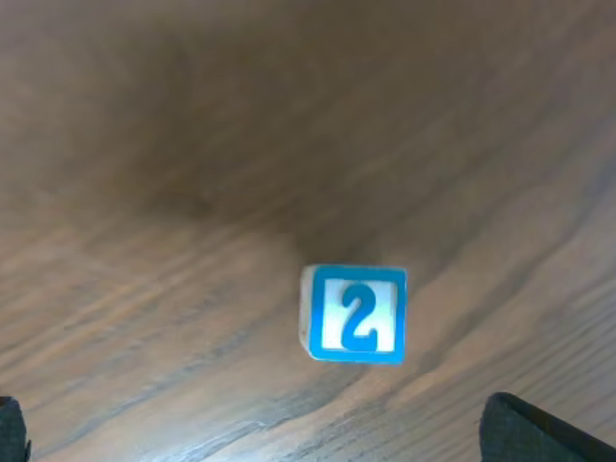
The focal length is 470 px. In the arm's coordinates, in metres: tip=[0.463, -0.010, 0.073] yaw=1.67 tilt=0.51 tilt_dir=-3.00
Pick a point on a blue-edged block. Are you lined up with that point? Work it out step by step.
Blue-edged block: at (353, 300)
Spot straight below the gripper: (252, 370)
Error right in the picture: about 0.031 m
Error up in the picture: about 0.027 m
Picture right, in the arm's axes = (cos(yaw), sin(yaw)) = (cos(1.67), sin(1.67)) = (-0.099, 0.995)
Picture up, in the arm's axes = (-sin(yaw), cos(yaw)) = (-0.995, -0.099)
Move = error right * picture right + error up * picture up = 0.031 * (-0.099, 0.995) + 0.027 * (-0.995, -0.099) = (-0.030, 0.028) m
Target = tip + move = (0.463, -0.010) + (-0.030, 0.028) = (0.433, 0.018) m
Distance to move = sqrt((-0.030)^2 + 0.028^2) = 0.041 m
Lined up (within 0.02 m)? 0.041 >= 0.02, so no
